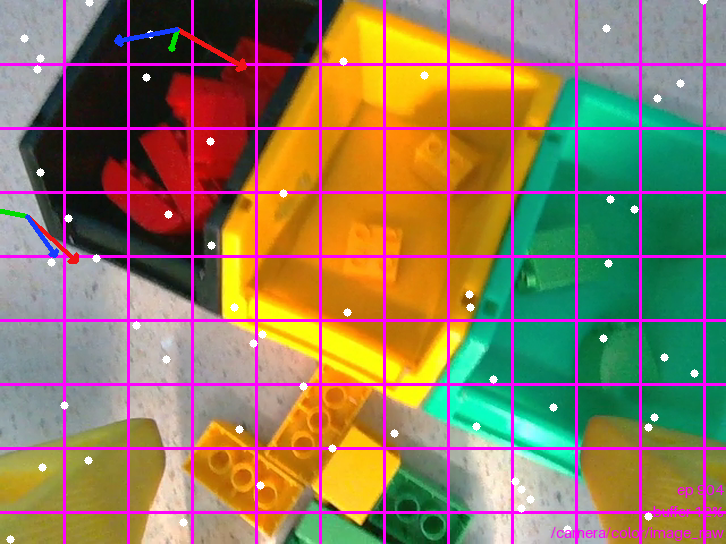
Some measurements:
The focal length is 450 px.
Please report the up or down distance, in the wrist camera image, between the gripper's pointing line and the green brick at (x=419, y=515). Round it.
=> Down: 6 inches.
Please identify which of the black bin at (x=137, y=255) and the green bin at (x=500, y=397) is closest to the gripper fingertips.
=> The green bin.
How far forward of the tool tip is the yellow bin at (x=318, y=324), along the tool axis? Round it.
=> About 5 inches.
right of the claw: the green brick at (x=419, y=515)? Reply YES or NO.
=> YES.
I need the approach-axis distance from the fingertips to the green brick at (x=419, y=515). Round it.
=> About 4 inches.
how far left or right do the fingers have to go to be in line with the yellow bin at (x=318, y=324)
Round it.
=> Left: 1 inch.
